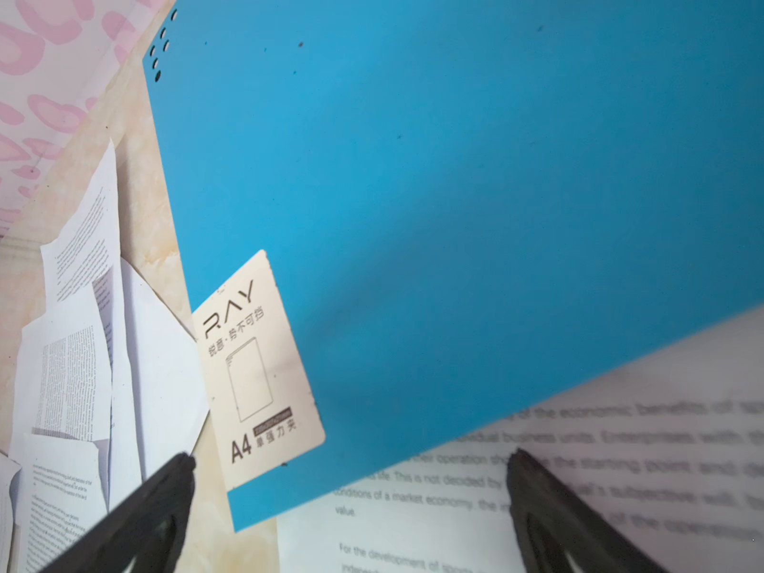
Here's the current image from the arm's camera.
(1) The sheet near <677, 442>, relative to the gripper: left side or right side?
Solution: My answer: right.
